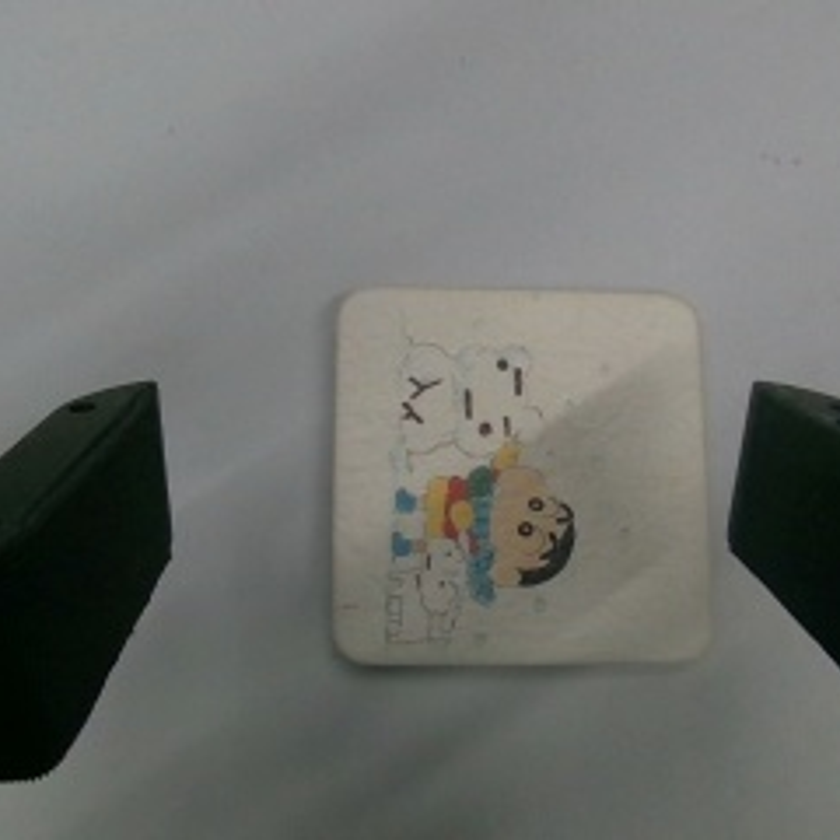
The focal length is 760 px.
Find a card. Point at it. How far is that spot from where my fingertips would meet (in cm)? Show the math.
Where the fingertips would meet: pixel (470, 434), depth ≈ 11.2 cm
Card: pixel (523, 533), depth ≈ 11.8 cm
Ahead = object depth - fingertip depth = 11.8 - 11.2 = 0.6 cm
Right of the fingertips ≈ 0.9 cm
Down from the fingertips ≈ 1.6 cm
Distance = √(ahead² + right² + down²) = √(0.6² + 0.9² + 1.6²) = 1.9 cm
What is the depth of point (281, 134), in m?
0.126
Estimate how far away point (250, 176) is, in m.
0.125
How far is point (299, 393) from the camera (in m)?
0.120
